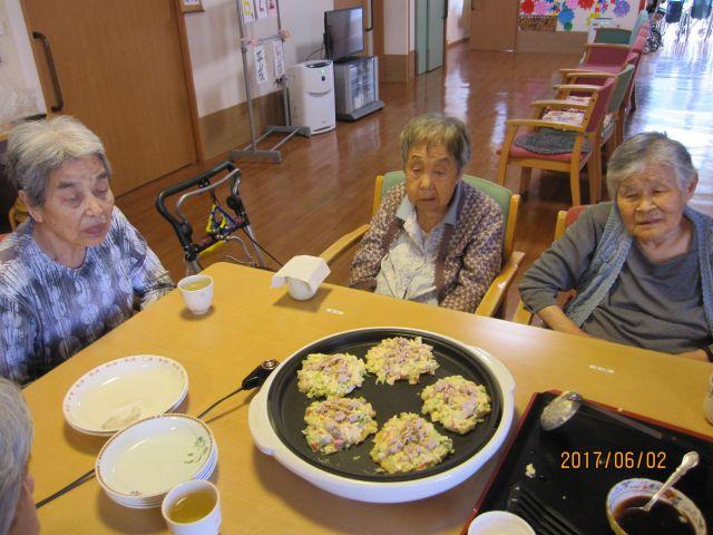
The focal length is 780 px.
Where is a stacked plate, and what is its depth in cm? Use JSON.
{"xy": [125, 394], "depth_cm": 148.5}
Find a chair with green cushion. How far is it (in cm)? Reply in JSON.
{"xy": [507, 246], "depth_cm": 203.7}
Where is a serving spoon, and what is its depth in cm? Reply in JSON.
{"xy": [572, 407], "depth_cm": 130.7}
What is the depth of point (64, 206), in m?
1.657
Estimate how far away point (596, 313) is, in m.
1.838
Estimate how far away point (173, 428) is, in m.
1.361
